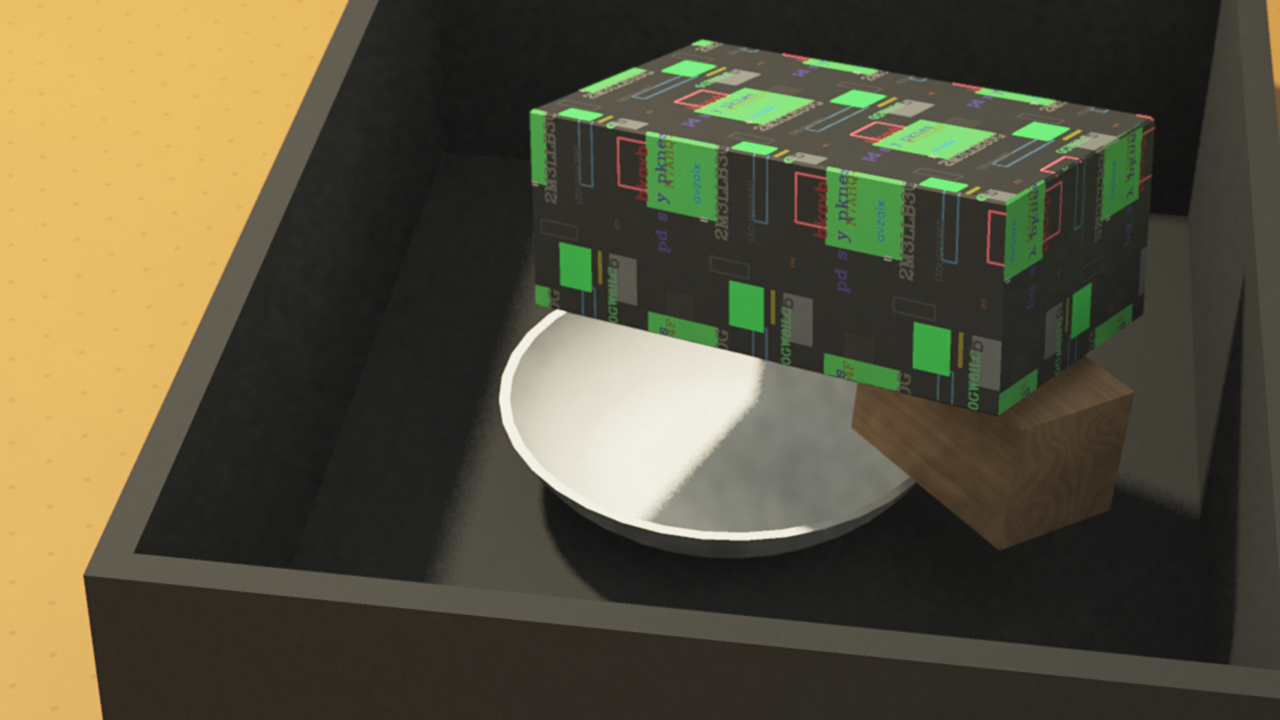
* **camera depth of the bowl at pixel (691, 441):** 0.911 m
* **range the box at pixel (844, 220) to pixel (1223, 464):** 0.150 m
* **Euclidean distance pixel (1132, 177) to pixel (879, 400):** 0.104 m
* **depth at the box at pixel (844, 220):** 0.774 m
* **pixel (555, 510) depth estimate:** 0.887 m
* **pixel (879, 400) z distance from camera:** 0.849 m
* **distant one of pixel (1233, 463), pixel (678, 685):** pixel (1233, 463)
